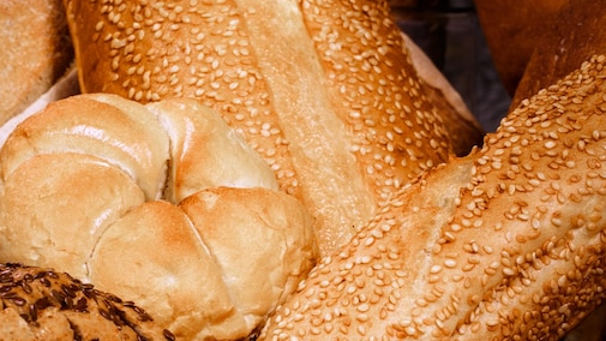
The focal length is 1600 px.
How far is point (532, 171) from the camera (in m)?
0.483
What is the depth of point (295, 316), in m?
0.492
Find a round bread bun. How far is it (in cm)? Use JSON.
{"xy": [151, 214], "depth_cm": 48.5}
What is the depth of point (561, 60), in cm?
55.7
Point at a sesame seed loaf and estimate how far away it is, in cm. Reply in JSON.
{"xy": [255, 30], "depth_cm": 56.9}
